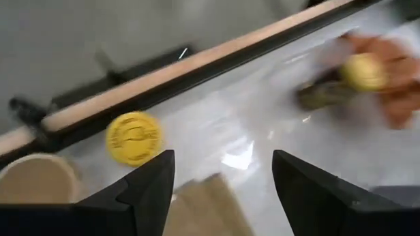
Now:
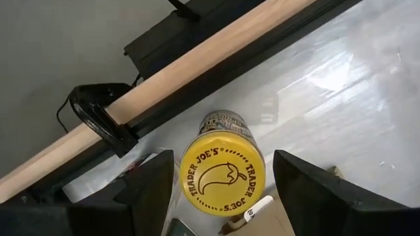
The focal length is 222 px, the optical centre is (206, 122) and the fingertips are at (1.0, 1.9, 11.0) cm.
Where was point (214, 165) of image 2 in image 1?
[130, 128]
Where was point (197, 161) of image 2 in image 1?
[118, 126]
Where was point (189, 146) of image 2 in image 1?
[112, 121]
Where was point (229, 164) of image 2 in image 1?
[140, 127]
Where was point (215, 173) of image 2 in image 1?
[130, 133]
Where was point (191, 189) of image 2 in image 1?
[113, 144]
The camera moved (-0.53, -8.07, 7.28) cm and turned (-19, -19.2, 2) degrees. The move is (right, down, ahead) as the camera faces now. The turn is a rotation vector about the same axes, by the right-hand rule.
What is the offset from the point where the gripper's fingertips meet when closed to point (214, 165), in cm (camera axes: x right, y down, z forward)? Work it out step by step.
In image 1: (130, 128)
Lens distortion: small
Corrected for the turn = (130, 128) rotated by (19, 19.2, -2) degrees = (205, 55)
Disparity in y = 55 - 165 = -110 px
Pixels from centre = 55 - 122 = -67 px
Depth = (focal length · move down - pixels from centre · move ahead) / disparity = (222 · (-8.07) - (-67) · 7.28) / (-110) = (-1791.54 - (-487.76)) / (-110) = -1303.78 / (-110) = 11.9 cm
Right of the camera = (x - centre x) · depth / focal length = (214 - 206) · 11.9 / 222 = 0.4 cm
Down from the camera = (y - centre y) · depth / focal length = (165 - 122) · 11.9 / 222 = 2.3 cm
From the fingertips = (right, down, depth) - fingertips = (0.4, 2.3, 11.9) - (1.0, 1.9, 11.0) = (-0.6, 0.4, 0.9) cm
Between the fingers? maybe
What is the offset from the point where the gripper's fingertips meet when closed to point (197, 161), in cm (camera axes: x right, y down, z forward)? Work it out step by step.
In image 1: (118, 126)
Lens distortion: small
Corrected for the turn = (118, 126) rotated by (19, 19.2, -2) degrees = (194, 54)
Disparity in y = 54 - 161 = -107 px
Pixels from centre = 54 - 122 = -68 px
Depth = (focal length · move down - pixels from centre · move ahead) / disparity = (222 · (-8.07) - (-68) · 7.28) / (-107) = (-1791.54 - (-495.04)) / (-107) = -1296.5 / (-107) = 12.1 cm
Right of the camera = (x - centre x) · depth / focal length = (197 - 206) · 12.1 / 222 = -0.5 cm
Down from the camera = (y - centre y) · depth / focal length = (161 - 122) · 12.1 / 222 = 2.1 cm
From the fingertips = (right, down, depth) - fingertips = (-0.5, 2.1, 12.1) - (1.0, 1.9, 11.0) = (-1.5, 0.2, 1.1) cm
Between the fingers? maybe
